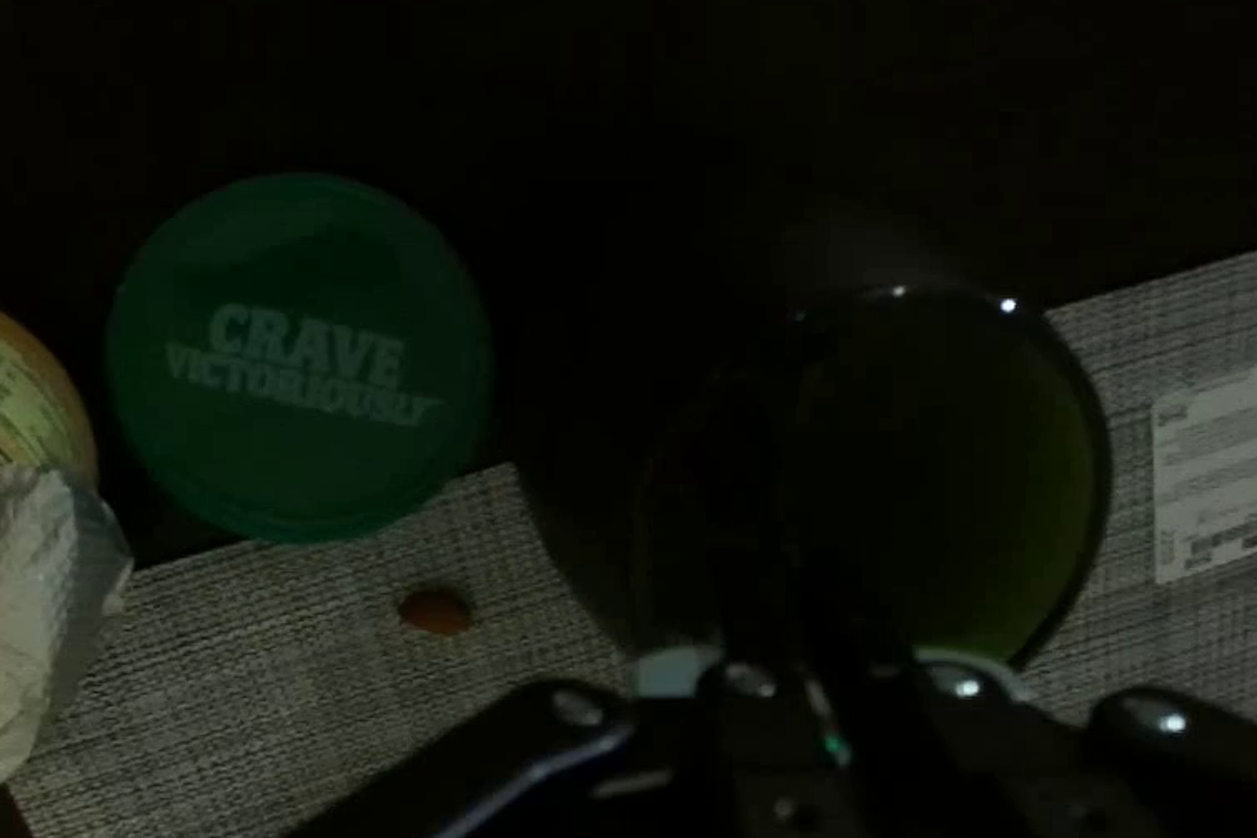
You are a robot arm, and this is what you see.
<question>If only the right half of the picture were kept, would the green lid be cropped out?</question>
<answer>Yes</answer>
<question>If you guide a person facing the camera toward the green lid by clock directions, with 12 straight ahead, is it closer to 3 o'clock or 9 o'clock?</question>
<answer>3 o'clock</answer>
